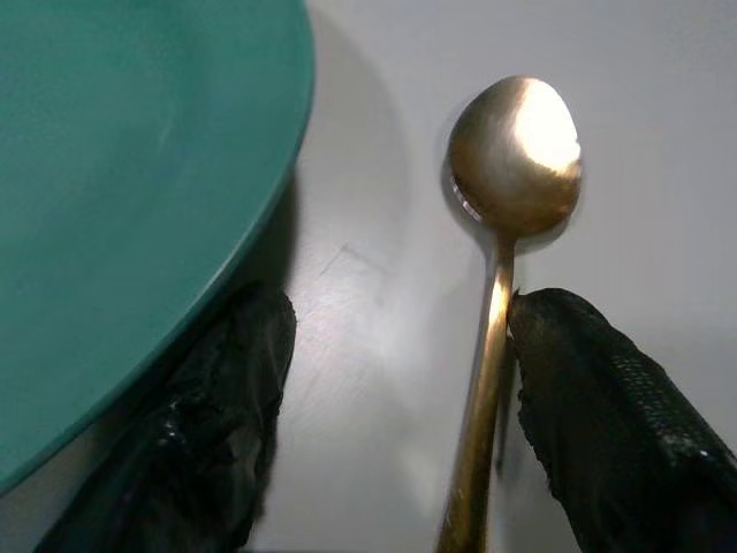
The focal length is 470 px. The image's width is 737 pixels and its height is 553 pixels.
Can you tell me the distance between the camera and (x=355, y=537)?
0.088m

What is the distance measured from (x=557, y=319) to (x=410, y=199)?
51mm

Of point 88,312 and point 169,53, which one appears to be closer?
point 88,312

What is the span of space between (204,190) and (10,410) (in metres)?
0.047

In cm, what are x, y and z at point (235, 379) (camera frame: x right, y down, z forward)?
(-2.0, 1.6, 7.0)

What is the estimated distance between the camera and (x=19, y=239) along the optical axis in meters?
0.098

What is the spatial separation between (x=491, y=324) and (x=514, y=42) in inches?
3.78

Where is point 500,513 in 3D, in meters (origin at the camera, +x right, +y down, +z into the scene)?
(0.026, 0.047, 0.091)

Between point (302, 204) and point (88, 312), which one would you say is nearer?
point (88, 312)

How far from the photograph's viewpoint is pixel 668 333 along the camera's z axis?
10.7 centimetres

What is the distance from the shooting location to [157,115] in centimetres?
10.8

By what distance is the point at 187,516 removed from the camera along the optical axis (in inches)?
2.50

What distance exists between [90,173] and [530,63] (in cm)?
12.6

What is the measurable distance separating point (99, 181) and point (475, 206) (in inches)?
3.46

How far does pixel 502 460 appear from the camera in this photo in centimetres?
9.3

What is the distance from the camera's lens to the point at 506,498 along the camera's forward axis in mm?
92

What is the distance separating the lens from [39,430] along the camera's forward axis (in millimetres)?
64

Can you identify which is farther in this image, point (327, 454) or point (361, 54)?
point (361, 54)

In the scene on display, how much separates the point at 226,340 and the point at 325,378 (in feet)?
0.106

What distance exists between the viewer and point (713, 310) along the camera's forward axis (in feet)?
0.362

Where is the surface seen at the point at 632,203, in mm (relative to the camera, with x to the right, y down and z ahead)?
(69, -18, 121)
